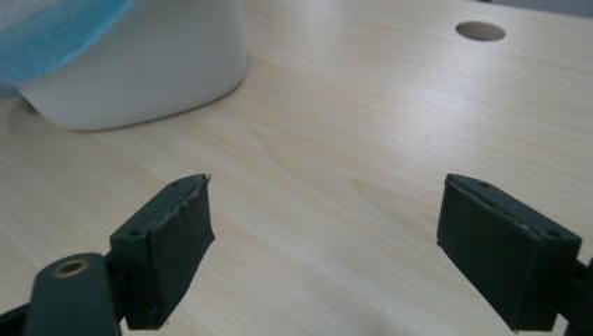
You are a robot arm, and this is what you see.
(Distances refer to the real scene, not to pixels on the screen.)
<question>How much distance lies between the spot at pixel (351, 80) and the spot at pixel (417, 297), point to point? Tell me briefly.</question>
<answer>Estimated: 7.4 in.</answer>
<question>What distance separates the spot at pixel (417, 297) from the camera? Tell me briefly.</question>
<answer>About 5.9 in from the camera.</answer>
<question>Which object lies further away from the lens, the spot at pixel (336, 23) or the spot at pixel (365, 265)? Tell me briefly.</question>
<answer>Probably the spot at pixel (336, 23).</answer>
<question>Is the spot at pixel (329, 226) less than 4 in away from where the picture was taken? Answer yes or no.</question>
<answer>No</answer>
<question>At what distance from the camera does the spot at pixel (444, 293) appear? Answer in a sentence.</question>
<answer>It's about 5.9 in away.</answer>
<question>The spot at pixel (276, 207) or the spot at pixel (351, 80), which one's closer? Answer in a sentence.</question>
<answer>I'd say the spot at pixel (276, 207).</answer>
